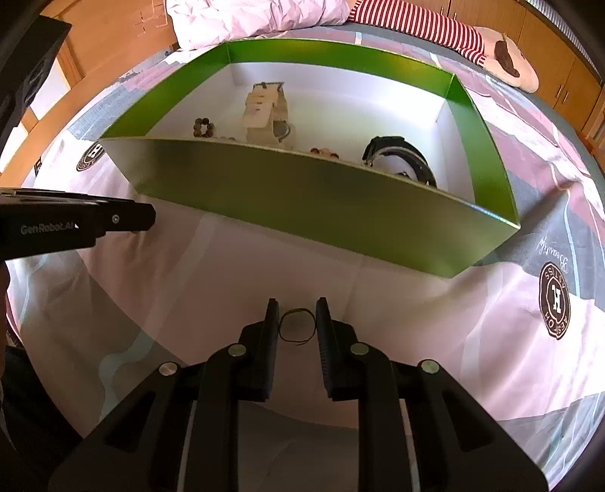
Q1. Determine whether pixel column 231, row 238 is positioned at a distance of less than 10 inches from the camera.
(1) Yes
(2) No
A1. (1)

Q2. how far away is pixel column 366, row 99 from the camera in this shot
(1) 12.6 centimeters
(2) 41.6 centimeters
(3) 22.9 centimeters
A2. (3)

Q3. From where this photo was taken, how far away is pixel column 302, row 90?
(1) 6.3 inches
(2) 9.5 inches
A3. (2)

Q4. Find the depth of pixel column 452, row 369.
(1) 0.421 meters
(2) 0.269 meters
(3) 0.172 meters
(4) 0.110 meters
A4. (4)

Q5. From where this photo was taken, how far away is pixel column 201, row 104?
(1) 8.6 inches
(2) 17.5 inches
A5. (1)

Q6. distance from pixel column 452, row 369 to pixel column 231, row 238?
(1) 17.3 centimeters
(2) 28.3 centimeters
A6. (1)

